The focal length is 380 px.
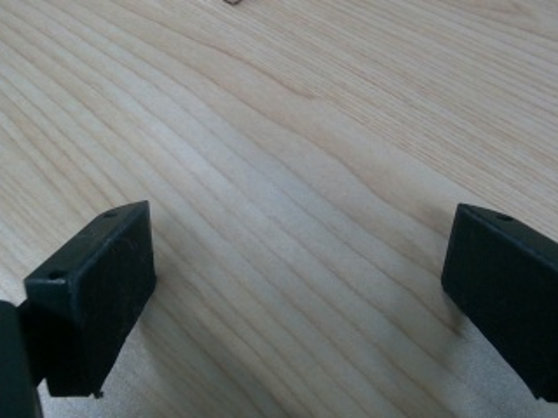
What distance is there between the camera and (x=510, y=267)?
72 millimetres

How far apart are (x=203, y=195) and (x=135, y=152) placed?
0.028 m

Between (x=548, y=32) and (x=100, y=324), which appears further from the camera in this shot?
(x=548, y=32)

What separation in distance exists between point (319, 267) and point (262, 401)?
0.120 feet

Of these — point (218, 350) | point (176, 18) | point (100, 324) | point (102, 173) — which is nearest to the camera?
point (100, 324)

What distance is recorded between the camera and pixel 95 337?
0.064m

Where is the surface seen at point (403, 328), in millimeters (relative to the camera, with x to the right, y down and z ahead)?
(32, 30, 98)

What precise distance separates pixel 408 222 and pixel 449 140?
3.5 centimetres

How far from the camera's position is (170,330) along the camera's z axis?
9.5cm

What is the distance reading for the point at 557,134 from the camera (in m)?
0.130

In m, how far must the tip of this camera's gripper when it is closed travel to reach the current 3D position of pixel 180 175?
0.038

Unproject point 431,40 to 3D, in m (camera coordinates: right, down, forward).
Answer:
(0.059, -0.065, 0.149)

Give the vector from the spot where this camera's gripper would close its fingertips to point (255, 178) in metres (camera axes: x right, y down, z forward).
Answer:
(-0.011, -0.016, 0.004)

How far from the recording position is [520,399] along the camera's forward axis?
0.299ft

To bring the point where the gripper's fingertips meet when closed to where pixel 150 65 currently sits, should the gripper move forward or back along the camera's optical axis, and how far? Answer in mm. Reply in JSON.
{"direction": "forward", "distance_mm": 25}

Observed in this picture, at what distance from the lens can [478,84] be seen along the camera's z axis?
0.457 feet

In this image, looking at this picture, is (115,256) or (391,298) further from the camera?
(391,298)

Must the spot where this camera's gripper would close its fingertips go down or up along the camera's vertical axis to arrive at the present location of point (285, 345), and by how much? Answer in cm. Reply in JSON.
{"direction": "down", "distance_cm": 2.8}

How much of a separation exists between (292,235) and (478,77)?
94 millimetres

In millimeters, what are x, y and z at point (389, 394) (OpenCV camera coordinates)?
(26, 44, 90)

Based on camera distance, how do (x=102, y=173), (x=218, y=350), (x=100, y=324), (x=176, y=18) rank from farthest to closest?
(x=176, y=18) > (x=102, y=173) > (x=218, y=350) > (x=100, y=324)

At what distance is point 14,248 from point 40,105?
0.177 ft

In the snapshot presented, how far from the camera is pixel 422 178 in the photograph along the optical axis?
0.119m

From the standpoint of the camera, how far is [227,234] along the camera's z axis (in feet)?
0.354

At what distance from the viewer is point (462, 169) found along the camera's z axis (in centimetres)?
12.1
